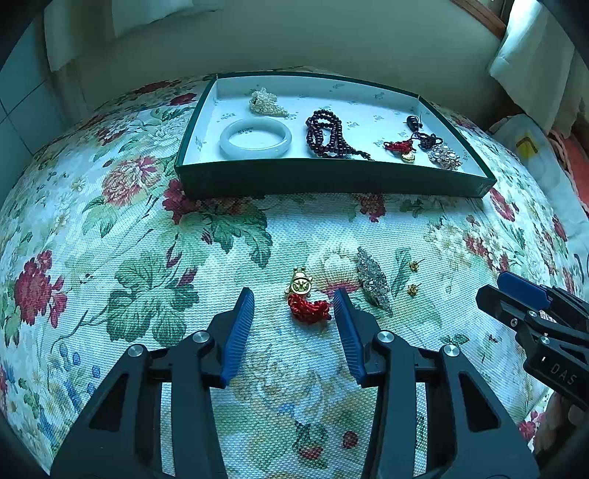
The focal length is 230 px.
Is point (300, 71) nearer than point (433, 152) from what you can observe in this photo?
No

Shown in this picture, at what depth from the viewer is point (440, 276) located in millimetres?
149

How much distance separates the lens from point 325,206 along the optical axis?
0.171 meters

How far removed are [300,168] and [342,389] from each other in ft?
0.464

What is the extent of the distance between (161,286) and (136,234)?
5.1 centimetres

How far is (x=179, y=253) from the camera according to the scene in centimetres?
13.8

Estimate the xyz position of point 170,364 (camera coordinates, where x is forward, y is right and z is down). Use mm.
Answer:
(64, -44, 45)

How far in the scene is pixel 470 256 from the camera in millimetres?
162

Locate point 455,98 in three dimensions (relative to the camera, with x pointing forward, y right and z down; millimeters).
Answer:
(484, 519, -447)

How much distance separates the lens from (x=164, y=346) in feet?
0.345

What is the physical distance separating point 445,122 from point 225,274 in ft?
1.151

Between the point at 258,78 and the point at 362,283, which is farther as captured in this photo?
the point at 258,78

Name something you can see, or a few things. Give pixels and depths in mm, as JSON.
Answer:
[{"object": "green tray", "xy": [331, 181], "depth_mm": 167}, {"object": "silver brooch", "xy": [373, 280], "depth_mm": 133}, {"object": "floral tablecloth", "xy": [110, 236], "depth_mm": 137}]

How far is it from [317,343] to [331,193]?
0.378 feet

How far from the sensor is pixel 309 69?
379 mm

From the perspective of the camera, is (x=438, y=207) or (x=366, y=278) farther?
(x=438, y=207)

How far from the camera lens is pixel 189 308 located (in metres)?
0.120

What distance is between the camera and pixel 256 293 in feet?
0.429
